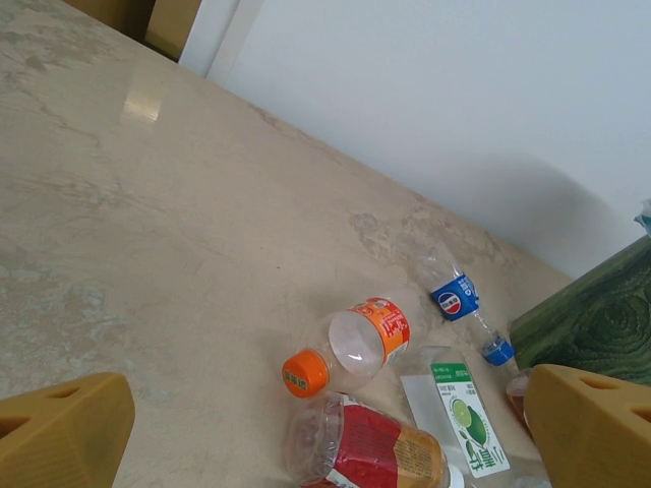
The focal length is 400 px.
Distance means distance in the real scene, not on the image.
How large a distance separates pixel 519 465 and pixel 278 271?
31.6 cm

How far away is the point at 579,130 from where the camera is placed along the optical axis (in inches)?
23.31

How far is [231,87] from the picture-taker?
1.817ft

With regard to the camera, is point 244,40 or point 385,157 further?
point 385,157

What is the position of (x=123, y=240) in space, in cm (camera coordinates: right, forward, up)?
(-15.4, 30.7, 0.1)

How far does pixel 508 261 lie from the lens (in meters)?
0.695

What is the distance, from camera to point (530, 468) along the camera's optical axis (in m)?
0.408

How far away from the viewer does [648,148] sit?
0.613 metres

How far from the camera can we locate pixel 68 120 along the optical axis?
0.347 m

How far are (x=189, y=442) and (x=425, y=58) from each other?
0.510 m

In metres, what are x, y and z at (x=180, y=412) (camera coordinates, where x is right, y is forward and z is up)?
(-0.091, 0.256, -0.111)

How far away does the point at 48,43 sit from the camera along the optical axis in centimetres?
39.1

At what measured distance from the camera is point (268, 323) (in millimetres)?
336

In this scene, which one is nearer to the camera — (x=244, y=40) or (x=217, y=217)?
(x=217, y=217)

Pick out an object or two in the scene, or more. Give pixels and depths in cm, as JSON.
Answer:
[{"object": "orange-capped bottle", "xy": [356, 346], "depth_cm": 30.9}]

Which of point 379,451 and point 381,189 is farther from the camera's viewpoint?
point 381,189

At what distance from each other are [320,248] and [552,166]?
1.474ft

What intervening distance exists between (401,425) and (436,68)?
45.3cm
